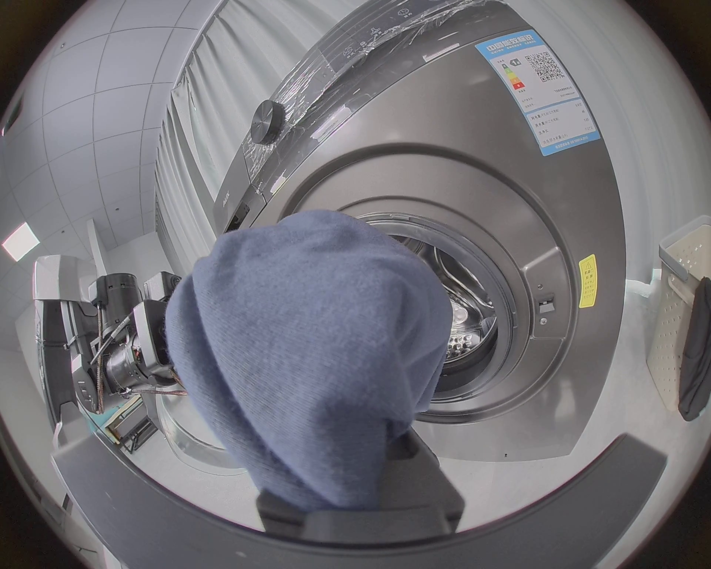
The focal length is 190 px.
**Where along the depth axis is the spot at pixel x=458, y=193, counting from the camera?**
15.3 cm

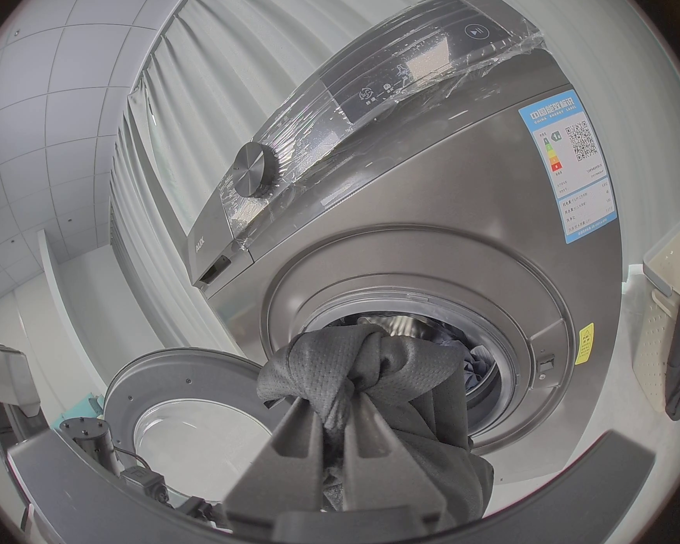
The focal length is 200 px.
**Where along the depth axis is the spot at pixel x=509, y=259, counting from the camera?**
14.1 cm

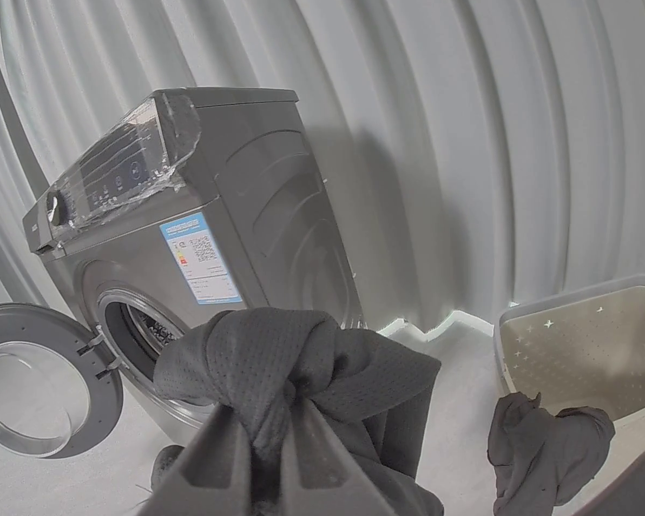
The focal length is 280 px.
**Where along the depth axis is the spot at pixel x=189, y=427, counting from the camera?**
58.8 cm

